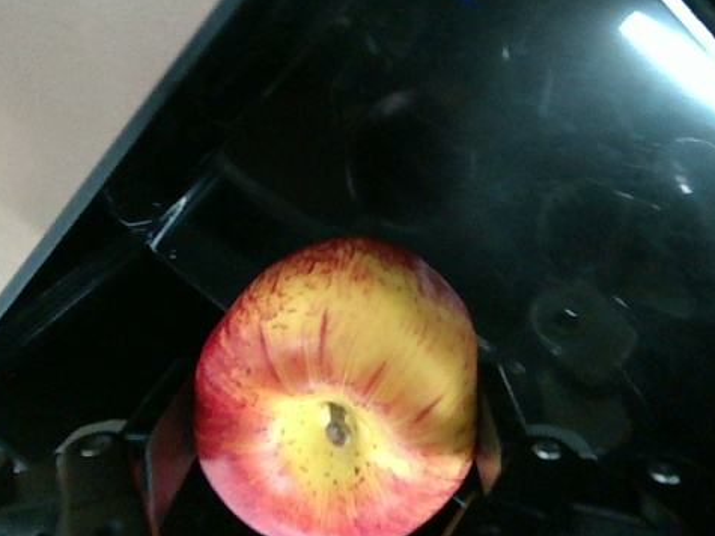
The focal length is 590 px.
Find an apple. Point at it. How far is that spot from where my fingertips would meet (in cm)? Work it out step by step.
Where the fingertips would meet: at (337, 404), depth ≈ 16.4 cm
Apple: at (336, 372), depth ≈ 12.5 cm
Ahead = object depth - fingertip depth = 12.5 - 16.4 = -3.9 cm
Right of the fingertips ≈ 0.2 cm
Down from the fingertips ≈ -2.2 cm
Total distance = √(ahead² + right² + down²) = √((-3.9)² + 0.2² + (-2.2)²) = 4.5 cm
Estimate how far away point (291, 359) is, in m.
0.126
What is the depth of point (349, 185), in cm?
23.2
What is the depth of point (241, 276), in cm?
25.8
